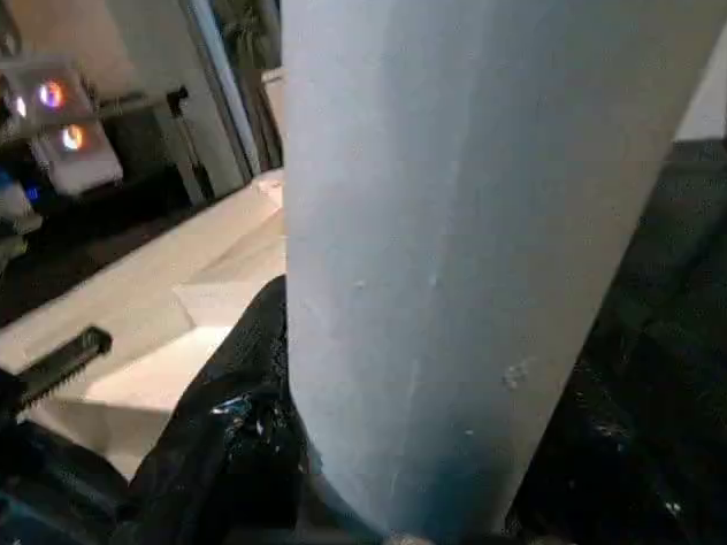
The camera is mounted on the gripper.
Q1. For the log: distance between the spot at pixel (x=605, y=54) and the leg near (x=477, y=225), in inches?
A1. Best guess: 0.7 in.

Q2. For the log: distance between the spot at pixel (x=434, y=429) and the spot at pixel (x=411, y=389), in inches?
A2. Best guess: 0.3 in.

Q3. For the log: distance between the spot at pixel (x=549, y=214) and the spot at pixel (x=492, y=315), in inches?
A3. Best guess: 0.5 in.

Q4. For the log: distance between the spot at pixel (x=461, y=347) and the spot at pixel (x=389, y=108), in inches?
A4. Best guess: 1.1 in.

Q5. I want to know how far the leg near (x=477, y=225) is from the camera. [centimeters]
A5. About 4.8 cm.

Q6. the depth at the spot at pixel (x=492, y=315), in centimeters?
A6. I'd estimate 5.3 cm.

